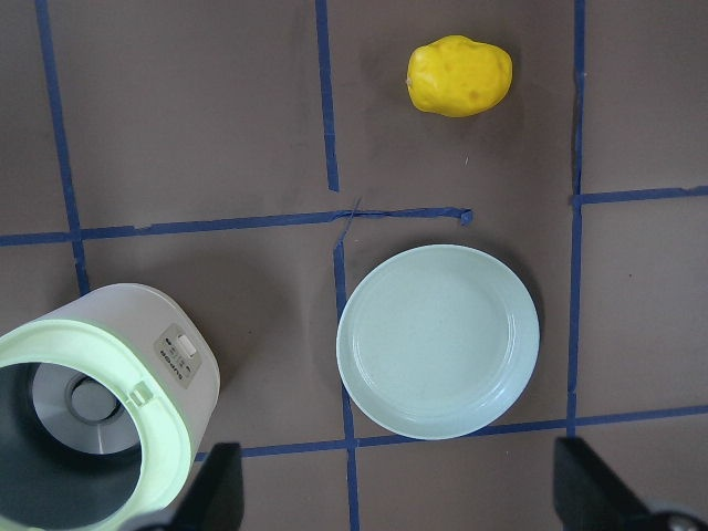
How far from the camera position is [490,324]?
1.689 ft

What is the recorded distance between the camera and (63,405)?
44.5cm

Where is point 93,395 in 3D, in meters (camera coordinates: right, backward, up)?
(-0.231, -0.440, -0.115)

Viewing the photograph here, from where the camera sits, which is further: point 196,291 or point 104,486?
point 196,291

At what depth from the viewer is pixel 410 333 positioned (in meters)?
0.512

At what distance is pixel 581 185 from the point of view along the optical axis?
503mm

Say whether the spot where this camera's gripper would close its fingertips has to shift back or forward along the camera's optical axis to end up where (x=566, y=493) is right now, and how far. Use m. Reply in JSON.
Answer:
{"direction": "back", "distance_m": 0.022}

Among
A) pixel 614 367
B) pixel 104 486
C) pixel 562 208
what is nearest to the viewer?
pixel 104 486

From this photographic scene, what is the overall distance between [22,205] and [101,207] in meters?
0.071

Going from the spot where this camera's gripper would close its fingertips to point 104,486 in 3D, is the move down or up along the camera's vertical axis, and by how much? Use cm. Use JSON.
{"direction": "down", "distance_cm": 12.3}

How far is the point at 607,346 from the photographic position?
0.538m

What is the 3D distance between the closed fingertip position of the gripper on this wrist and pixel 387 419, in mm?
369

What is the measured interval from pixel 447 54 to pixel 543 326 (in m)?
0.287

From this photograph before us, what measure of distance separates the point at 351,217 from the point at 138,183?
0.658 feet

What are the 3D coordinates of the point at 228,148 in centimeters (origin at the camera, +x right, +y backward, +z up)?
(-12.3, -47.5, 10.5)

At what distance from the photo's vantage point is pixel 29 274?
485mm

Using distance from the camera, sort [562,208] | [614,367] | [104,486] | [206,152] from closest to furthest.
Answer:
1. [104,486]
2. [206,152]
3. [562,208]
4. [614,367]

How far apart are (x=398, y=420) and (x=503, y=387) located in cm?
11.2

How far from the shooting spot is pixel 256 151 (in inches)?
18.79

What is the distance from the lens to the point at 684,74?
0.488 meters

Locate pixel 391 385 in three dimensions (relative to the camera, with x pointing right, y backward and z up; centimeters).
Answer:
(3.1, -51.9, -12.5)

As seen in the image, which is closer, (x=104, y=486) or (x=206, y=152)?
(x=104, y=486)

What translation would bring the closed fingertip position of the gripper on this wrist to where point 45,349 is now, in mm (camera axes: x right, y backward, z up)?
(-210, -163, 5)

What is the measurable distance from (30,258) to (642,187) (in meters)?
0.597

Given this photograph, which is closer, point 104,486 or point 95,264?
point 104,486

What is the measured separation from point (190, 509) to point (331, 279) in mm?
396

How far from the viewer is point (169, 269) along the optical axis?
1.618 ft
